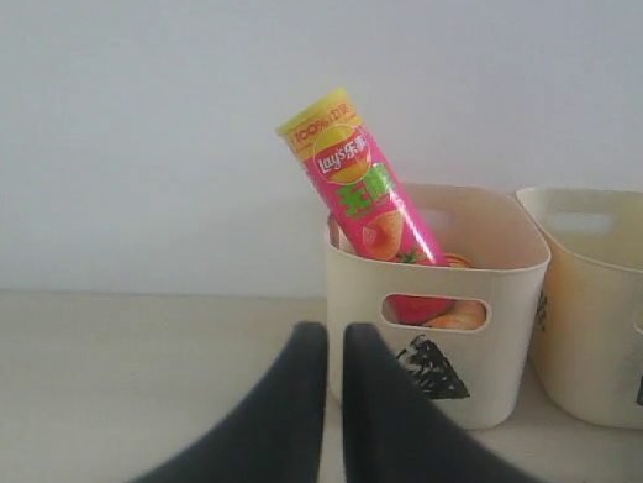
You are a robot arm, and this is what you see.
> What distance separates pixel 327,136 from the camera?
Depth: 19.4 in.
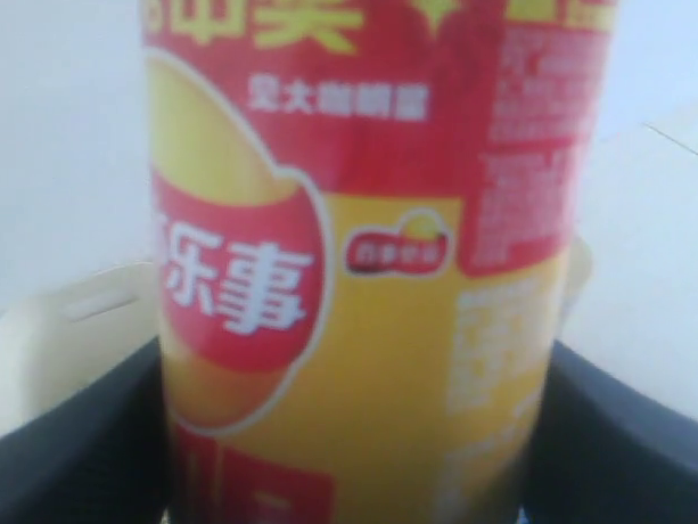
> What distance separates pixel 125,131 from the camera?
Depth: 18.1 in.
